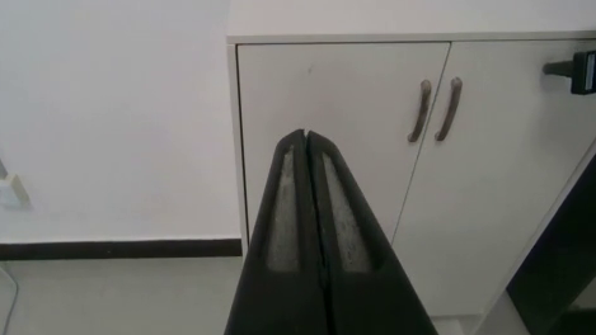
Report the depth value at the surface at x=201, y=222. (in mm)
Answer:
Approximately 1019 millimeters.
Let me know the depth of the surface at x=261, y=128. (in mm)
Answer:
I'd estimate 500 millimeters.
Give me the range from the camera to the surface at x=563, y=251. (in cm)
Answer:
I'd estimate 85.7 centimeters.
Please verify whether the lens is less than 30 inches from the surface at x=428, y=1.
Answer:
yes
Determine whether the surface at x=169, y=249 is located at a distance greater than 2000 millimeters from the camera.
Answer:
no
